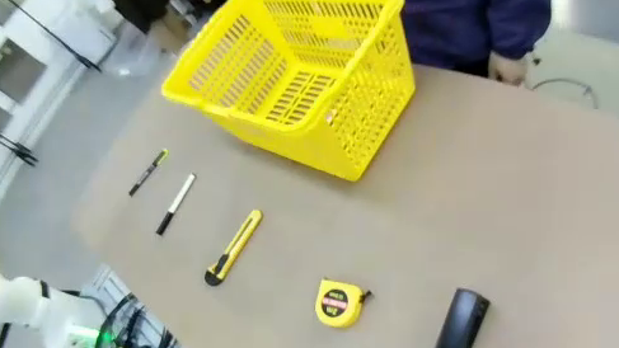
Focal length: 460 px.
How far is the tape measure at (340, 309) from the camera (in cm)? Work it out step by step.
Actual size ≈ 5.7 cm
Opposite edges: (336, 327), (347, 284)
Size in pixels = √((347 − 336)² + (327 − 284)²) = 44 px
Depth = focal length × actual size ÷ size in pixels = 460 × 5.7 ÷ 44 = 59.6 cm
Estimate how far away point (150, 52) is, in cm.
304.0
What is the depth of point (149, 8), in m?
2.076
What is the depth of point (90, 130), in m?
3.241
